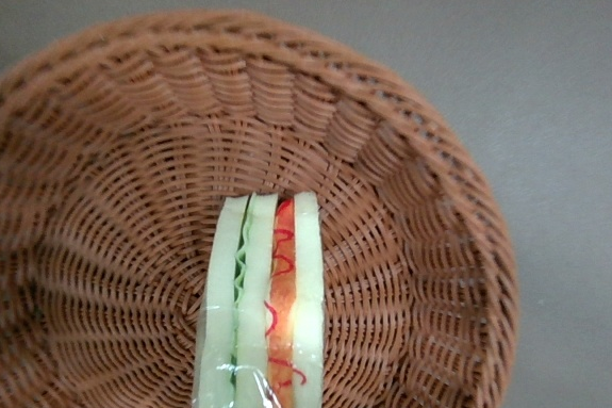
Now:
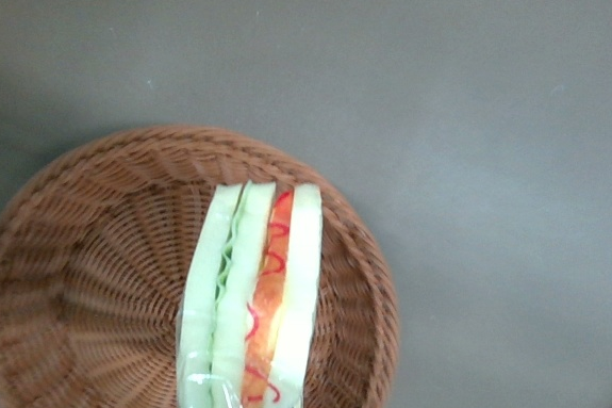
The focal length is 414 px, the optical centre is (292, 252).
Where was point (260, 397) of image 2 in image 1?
moved
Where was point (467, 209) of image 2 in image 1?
[594, 148]
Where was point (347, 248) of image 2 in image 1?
[443, 196]
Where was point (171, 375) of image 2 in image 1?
[187, 386]
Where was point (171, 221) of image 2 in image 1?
[181, 172]
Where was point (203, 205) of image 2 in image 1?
[226, 148]
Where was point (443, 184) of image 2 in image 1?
[561, 113]
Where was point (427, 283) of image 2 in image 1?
[533, 255]
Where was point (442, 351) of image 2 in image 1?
[550, 347]
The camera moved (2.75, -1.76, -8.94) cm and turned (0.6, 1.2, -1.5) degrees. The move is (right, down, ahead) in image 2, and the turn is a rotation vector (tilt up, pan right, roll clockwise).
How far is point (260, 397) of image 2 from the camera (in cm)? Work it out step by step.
Match in image 1: it moved, so can't triangulate
Depth ≈ 12.6 cm
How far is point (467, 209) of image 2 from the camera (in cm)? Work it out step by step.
Match in image 1: (594, 148)
Lens distortion: small
Without the rotation = (594, 148) rotated by (-0.6, -1.2, 1.5) degrees = (583, 162)
Shift in x = 583 − 467 = 116 px
Pixels from centre = 583 − 292 = 291 px
Depth = (focal length × move right − pixels from centre × move ahead) / shift = (414 × 2.75 − 291 × (-8.94)) / 116 = (1138.5 − (-2601.54)) / 116 = 3740.04 / 116 = 32.2 cm
